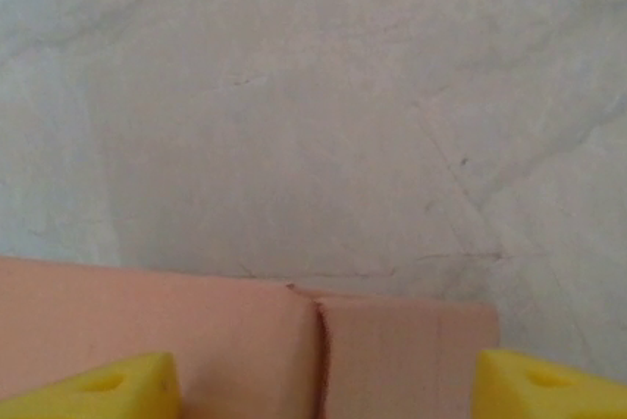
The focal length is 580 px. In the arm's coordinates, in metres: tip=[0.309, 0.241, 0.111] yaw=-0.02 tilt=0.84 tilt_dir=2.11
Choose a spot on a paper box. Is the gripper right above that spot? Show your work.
Paper box: at (328, 400)
Spot straight below the gripper: (336, 378)
Offset right in the picture ~ -0.002 m
Offset up in the picture ~ -0.004 m
Picture right, in the arm's axes = (cos(yaw), sin(yaw)) = (cos(-0.02), sin(-0.02)) = (1.000, -0.020)
Picture up, in the arm's axes = (-sin(yaw), cos(yaw)) = (0.020, 1.000)
Move = offset right * picture right + offset up * picture up = -0.002 * (1.000, -0.020) + (-0.004) * (0.020, 1.000) = (-0.002, -0.004) m
New position = tip + move = (0.309, 0.241) + (-0.002, -0.004) = (0.307, 0.237) m
Length of the move = sqrt((-0.002)**2 + (-0.004)**2) = 0.004 m
Lined up (within 0.02 m)? 0.004 < 0.02, so yes
